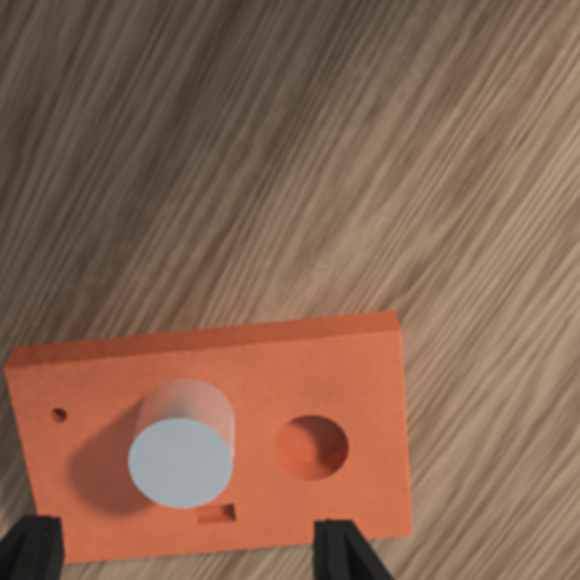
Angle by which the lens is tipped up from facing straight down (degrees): 22
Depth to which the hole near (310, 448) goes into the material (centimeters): 0.9
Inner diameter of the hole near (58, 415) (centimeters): 0.4
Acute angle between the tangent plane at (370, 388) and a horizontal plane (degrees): 0
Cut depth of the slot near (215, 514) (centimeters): 0.4
